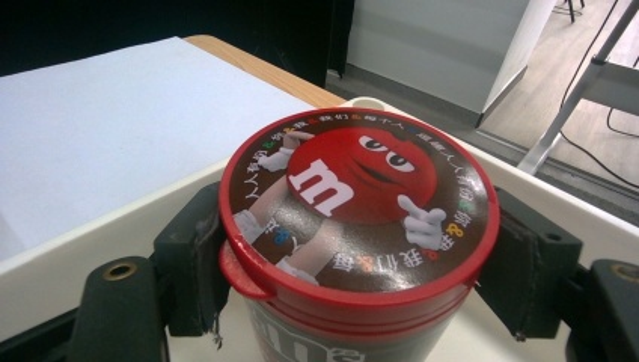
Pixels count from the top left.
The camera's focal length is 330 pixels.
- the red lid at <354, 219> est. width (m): 0.053
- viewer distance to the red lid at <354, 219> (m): 0.058
